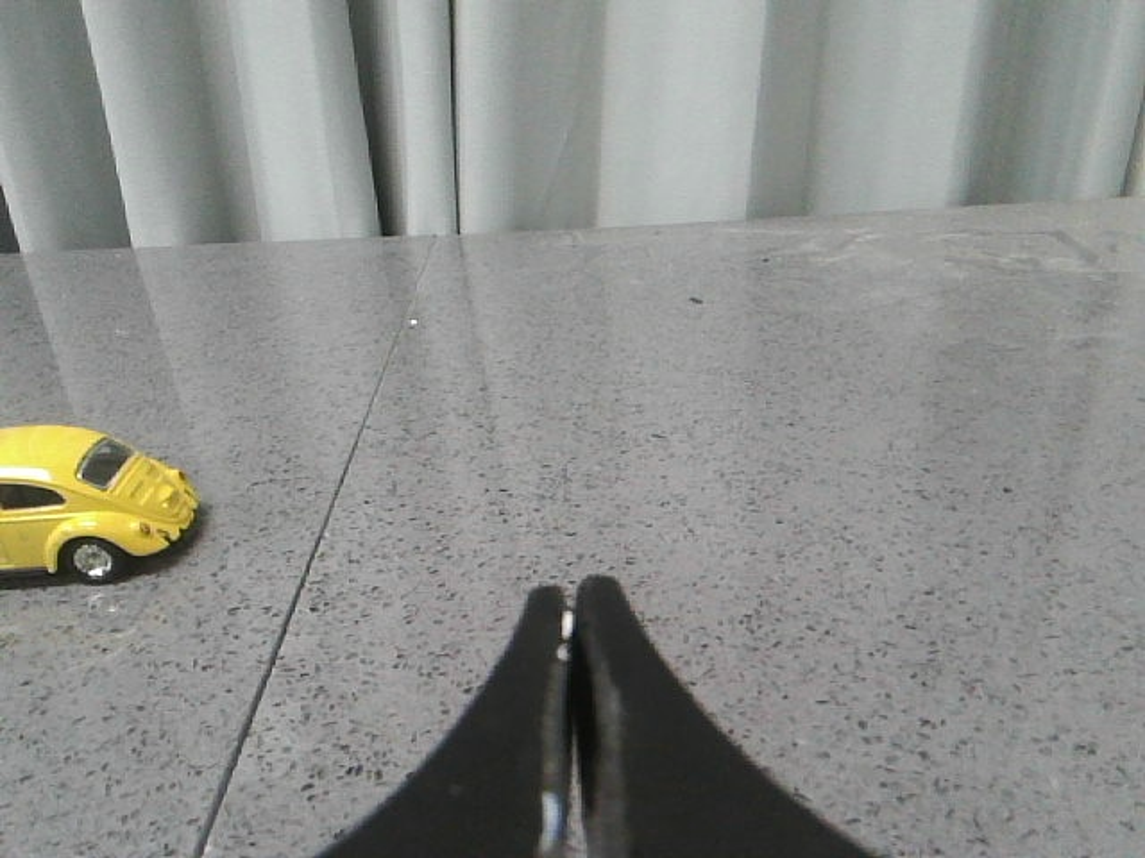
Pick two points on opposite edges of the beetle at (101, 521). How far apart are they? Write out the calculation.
Real size ~ 4.9 cm
Edges: (101, 433), (101, 581)
Size in pixels = 581 - 433 = 148 px
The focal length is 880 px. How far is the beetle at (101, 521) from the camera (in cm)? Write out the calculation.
Distance = focal length * real size / size in pixels = 880 * 4.9 / 148 = 29.1 cm
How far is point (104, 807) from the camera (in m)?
0.199
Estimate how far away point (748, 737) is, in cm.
21.1
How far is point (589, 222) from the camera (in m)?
0.711
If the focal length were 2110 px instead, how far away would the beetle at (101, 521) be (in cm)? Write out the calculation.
Distance = focal length * real size / size in pixels = 2110 * 4.9 / 148 = 69.9 cm
